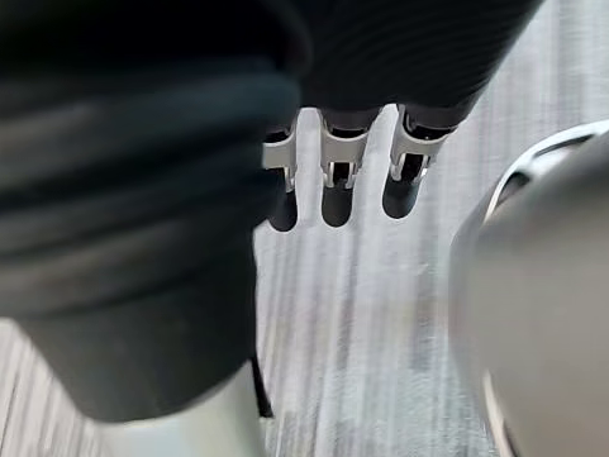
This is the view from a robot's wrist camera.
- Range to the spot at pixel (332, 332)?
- Looks like 57.8 centimeters.
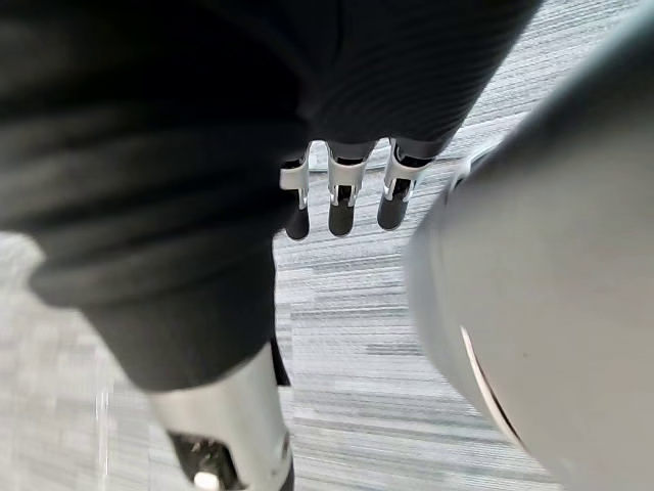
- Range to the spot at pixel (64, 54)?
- Looks like 4.0 centimeters.
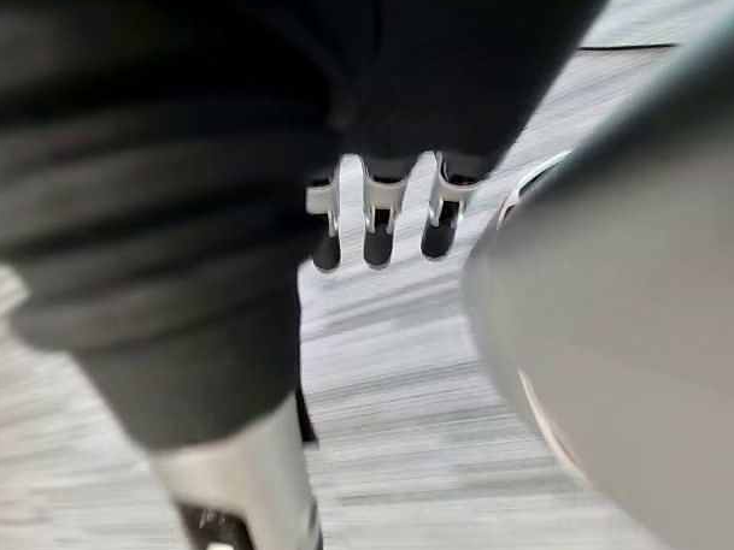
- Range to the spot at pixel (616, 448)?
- Looks like 15.4 centimeters.
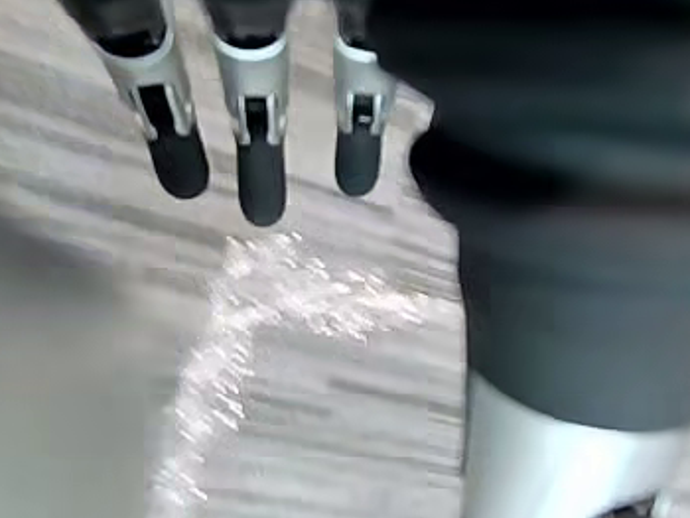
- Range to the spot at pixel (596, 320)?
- Looks like 7.1 centimeters.
